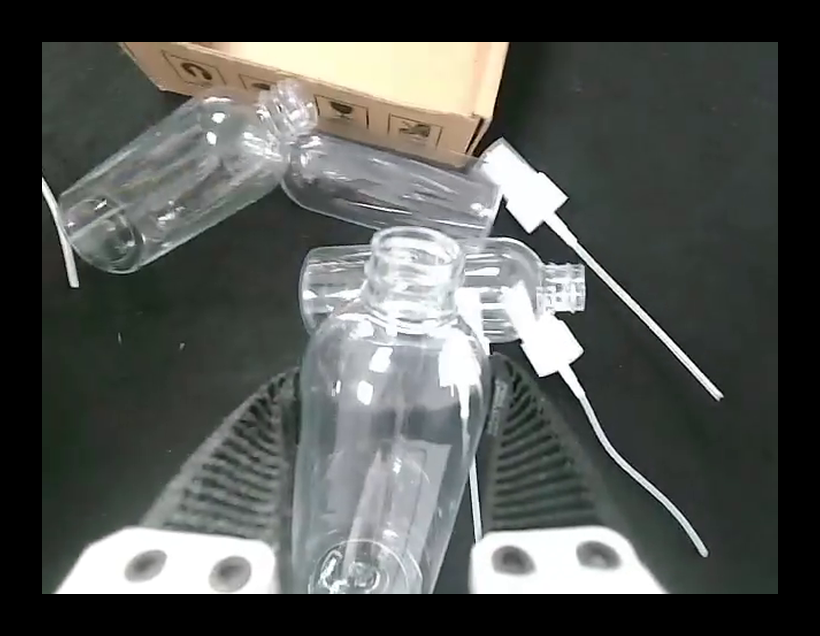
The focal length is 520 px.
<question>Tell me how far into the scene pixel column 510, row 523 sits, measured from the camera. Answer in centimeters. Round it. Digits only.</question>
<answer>9</answer>
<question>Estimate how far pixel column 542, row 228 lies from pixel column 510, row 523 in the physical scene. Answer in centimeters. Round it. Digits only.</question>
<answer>18</answer>
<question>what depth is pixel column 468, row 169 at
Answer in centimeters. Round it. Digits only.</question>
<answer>22</answer>
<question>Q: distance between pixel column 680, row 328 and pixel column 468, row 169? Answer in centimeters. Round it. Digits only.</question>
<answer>13</answer>
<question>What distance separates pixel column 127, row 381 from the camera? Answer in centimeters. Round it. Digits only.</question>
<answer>24</answer>
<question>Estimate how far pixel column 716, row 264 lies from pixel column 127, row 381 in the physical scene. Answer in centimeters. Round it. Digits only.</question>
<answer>28</answer>
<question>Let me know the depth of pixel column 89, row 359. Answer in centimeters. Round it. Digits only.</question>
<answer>24</answer>
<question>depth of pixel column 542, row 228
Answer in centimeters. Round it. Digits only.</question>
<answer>25</answer>
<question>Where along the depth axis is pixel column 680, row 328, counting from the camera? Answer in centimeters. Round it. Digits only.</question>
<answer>25</answer>
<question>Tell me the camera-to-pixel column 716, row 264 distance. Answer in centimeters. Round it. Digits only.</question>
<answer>25</answer>
